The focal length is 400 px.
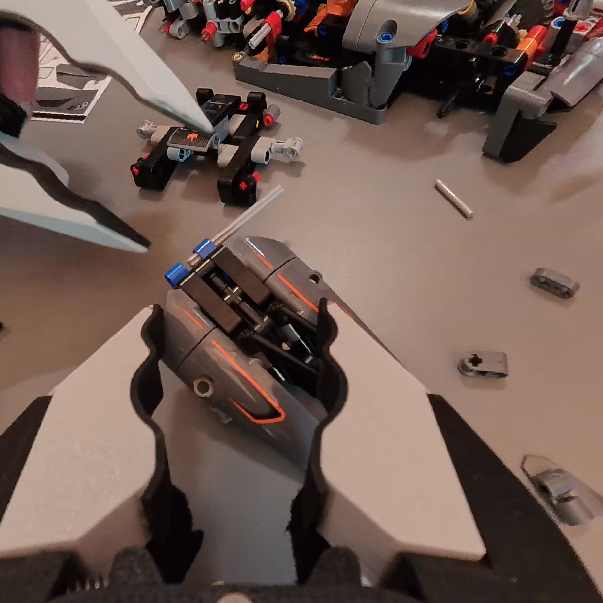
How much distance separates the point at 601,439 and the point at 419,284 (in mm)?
81

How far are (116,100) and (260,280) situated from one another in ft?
0.673

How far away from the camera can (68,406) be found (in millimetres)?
78

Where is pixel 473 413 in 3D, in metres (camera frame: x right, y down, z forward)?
(0.061, 0.042, 0.154)

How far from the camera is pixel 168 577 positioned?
5.19 inches

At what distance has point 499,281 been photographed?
0.178 metres

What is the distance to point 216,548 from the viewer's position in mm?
136

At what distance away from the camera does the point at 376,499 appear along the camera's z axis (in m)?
0.068

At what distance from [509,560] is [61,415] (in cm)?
8.4

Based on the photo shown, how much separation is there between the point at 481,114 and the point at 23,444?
239mm

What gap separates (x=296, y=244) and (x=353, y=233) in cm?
2.7

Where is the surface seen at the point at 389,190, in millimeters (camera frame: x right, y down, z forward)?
(40, -52, 207)

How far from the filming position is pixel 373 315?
0.579ft

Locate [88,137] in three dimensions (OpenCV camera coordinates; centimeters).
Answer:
(-14.3, -10.8, 25.7)

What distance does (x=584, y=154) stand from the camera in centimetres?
20.3

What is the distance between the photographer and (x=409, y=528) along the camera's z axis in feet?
0.210

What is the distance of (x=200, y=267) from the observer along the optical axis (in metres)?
0.155
